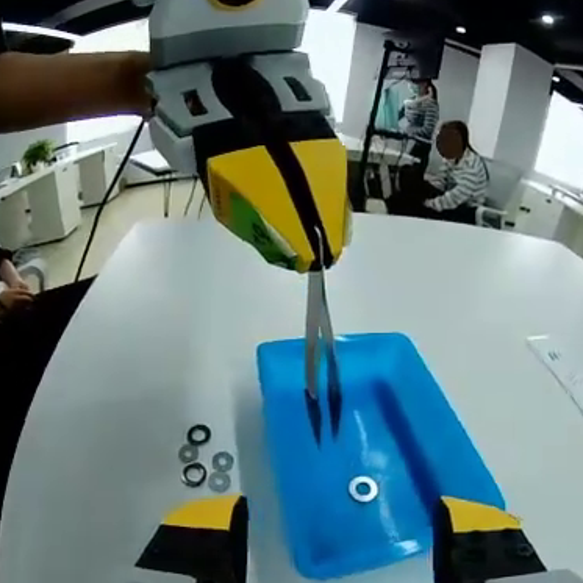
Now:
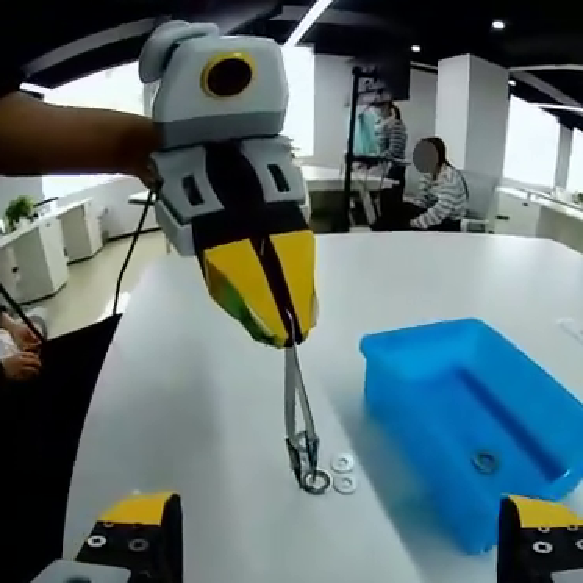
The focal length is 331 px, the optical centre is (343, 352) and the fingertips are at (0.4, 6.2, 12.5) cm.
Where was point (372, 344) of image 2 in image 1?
[269, 352]
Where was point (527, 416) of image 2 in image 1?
[430, 449]
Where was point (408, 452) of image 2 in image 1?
[279, 466]
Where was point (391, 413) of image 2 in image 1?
[271, 424]
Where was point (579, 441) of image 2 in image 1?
[467, 484]
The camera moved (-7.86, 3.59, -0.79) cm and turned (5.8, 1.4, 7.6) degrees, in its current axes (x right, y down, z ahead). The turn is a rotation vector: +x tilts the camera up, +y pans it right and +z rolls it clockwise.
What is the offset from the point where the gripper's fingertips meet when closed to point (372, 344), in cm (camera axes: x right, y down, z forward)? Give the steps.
In image 1: (269, 352)
Lens distortion: small
Without the rotation = (269, 352) rotated by (-5.8, -1.4, -7.6) degrees = (263, 396)
Parallax in x = 263 - 372 = -109 px
Pixels from centre = 263 - 343 = -80 px
Depth = (focal length × move right - pixels from centre × move ahead) / parallax = (331 × (-7.86) - (-80) × (-0.79)) / (-109) = (-2601.66 - 63.2) / (-109) = -2664.86 / (-109) = 24.4 cm
Right of the camera = (x - centre x) × depth / focal length = (372 - 343) × 24.4 / 331 = 2.1 cm
Down from the camera = (y - centre y) × depth / focal length = (344 - 352) × 24.4 / 331 = -0.6 cm
From the fingertips = (right, down, depth) - fingertips = (2.1, -0.6, 24.4) - (0.4, 6.2, 12.5) = (1.7, -6.8, 11.9) cm
Would the fingertips close on that exact spot? no
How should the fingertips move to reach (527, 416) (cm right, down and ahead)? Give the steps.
In image 1: (430, 449)
Lens distortion: too large to triangulate
Estimated depth ≈ 23.2 cm
Right of the camera ≈ 14.7 cm
Down from the camera ≈ 5.1 cm
From the fingertips = (right, down, depth) - fingertips = (14.7, 5.1, 23.2) - (0.4, 6.2, 12.5) = (14.3, -1.1, 10.7) cm
Would the fingertips close on that exact spot? no
